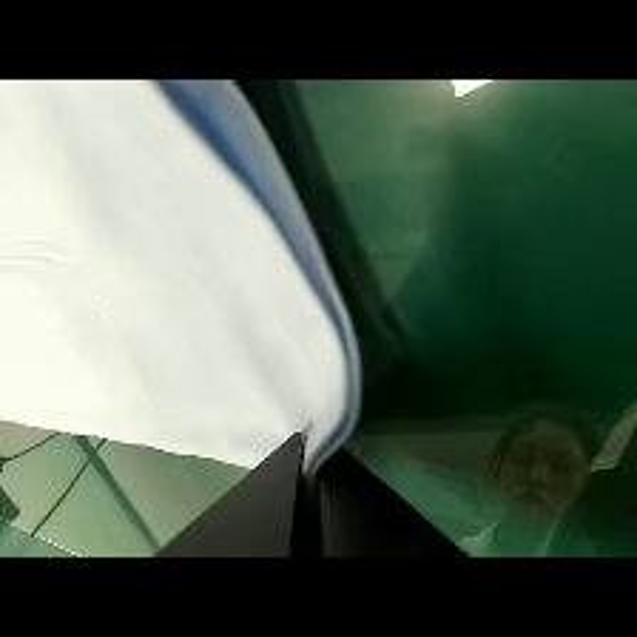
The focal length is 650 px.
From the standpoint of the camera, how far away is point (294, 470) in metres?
0.139

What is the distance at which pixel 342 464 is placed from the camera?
143 millimetres

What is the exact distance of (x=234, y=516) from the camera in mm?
118

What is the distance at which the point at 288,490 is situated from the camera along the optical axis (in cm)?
12.9

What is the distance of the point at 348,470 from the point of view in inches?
5.50

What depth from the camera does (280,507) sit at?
0.121 metres
